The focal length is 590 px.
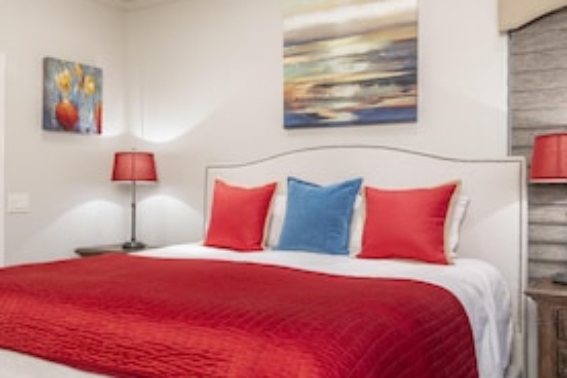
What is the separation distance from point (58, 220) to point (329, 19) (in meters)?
2.36

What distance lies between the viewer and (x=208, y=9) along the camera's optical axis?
4.37 m

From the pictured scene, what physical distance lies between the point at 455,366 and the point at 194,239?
2.71 m

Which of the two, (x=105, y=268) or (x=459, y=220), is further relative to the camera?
(x=459, y=220)

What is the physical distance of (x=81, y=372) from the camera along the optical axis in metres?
1.77

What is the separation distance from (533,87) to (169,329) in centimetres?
249

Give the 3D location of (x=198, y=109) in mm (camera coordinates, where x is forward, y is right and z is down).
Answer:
(4428, -664, -605)

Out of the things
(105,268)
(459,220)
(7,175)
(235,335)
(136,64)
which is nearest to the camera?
(235,335)

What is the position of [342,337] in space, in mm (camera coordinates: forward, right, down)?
(1573, 148, 392)

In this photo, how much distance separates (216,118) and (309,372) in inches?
123

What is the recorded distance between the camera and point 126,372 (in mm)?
1672

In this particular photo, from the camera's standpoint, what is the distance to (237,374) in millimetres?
1512

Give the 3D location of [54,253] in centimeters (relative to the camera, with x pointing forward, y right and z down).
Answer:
(410, -166, 47)

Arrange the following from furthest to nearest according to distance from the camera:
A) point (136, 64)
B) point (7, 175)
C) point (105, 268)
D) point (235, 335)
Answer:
point (136, 64)
point (7, 175)
point (105, 268)
point (235, 335)

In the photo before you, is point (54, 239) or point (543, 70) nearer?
point (543, 70)

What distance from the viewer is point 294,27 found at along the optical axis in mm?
3960

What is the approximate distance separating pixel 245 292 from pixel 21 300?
31.0 inches

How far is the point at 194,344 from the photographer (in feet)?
5.27

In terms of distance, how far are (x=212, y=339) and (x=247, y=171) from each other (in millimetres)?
2549

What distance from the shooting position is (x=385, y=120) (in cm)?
367

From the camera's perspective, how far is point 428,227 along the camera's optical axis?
119 inches

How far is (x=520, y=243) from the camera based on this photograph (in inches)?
127

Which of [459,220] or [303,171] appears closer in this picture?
[459,220]
